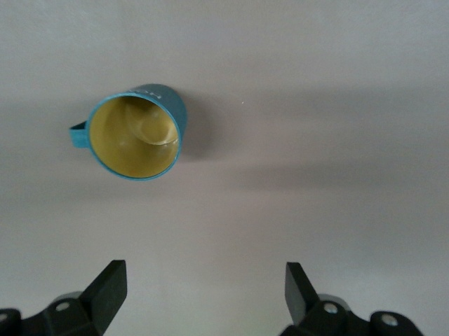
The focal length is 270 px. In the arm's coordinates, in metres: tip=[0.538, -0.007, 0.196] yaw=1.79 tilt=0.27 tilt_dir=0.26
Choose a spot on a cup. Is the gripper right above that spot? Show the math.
Cup: pixel (137, 132)
Going straight down, the gripper lands at: (214, 157)
Offset right in the image: about -0.093 m
Offset up in the image: about 0.034 m
Image right, in the arm's axes = (cos(yaw), sin(yaw)) = (cos(1.79), sin(1.79)) = (-0.217, 0.976)
Image up, in the arm's axes = (-sin(yaw), cos(yaw)) = (-0.976, -0.217)
Move = offset right * image right + offset up * image up = -0.093 * (-0.217, 0.976) + 0.034 * (-0.976, -0.217) = (-0.013, -0.098) m
Goal = tip + move = (0.538, -0.007) + (-0.013, -0.098) = (0.525, -0.105) m
Distance to move = sqrt((-0.013)^2 + (-0.098)^2) = 0.099 m
Lined up (within 0.02 m)? 0.099 >= 0.02, so no
